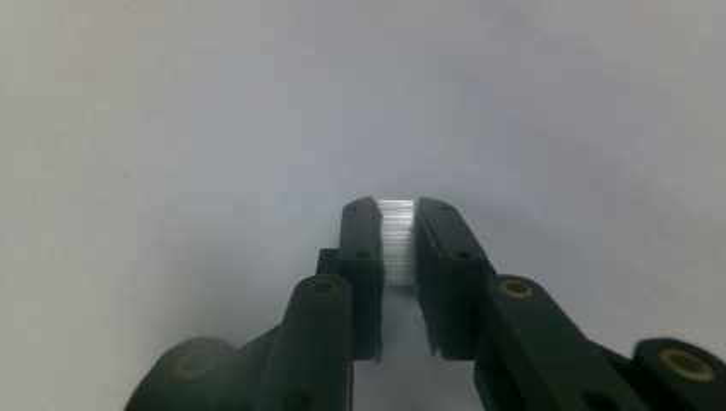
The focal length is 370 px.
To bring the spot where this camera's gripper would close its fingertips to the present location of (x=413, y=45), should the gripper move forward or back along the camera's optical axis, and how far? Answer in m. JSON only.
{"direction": "forward", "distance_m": 0.021}

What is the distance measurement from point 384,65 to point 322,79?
0.023m

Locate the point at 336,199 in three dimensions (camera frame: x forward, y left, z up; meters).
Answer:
(0.124, 0.008, 0.002)

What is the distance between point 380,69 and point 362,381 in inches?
4.08

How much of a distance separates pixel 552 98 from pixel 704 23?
57 mm

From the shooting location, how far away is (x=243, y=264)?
0.122m

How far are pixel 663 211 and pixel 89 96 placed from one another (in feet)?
0.669

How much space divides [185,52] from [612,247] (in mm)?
163

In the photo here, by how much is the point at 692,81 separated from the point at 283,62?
13.9cm

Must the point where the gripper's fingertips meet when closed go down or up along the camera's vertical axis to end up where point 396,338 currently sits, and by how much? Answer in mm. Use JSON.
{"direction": "down", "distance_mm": 32}

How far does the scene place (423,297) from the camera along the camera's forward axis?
91 millimetres

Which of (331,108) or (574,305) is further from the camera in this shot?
(331,108)

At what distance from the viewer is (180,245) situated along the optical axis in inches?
4.93

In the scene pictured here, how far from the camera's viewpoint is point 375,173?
125mm

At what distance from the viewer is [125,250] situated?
0.127m

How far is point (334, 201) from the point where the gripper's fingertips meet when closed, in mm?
23

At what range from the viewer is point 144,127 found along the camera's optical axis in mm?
136

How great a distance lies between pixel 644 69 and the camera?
0.123m

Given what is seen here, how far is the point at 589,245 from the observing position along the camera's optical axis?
0.113 meters

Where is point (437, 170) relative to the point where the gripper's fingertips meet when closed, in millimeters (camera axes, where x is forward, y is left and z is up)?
(10, -16, 20)

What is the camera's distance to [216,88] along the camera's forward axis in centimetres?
13.7

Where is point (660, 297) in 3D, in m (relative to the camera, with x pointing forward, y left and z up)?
(0.108, -0.088, -0.027)

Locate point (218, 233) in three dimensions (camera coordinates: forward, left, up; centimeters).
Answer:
(12.5, 4.8, -0.9)

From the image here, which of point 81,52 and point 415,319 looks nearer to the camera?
point 415,319

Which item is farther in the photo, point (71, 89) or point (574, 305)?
point (71, 89)
